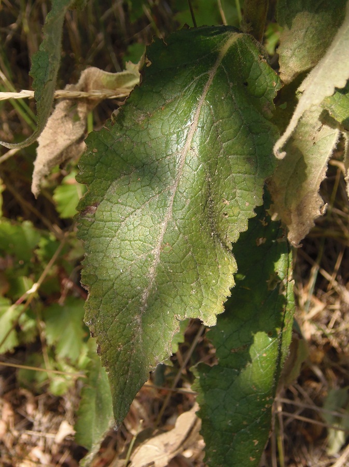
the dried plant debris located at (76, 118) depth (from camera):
25.3cm
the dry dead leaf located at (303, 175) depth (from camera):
21.7cm
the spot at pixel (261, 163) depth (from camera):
20.6cm
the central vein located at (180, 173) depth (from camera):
20.5cm
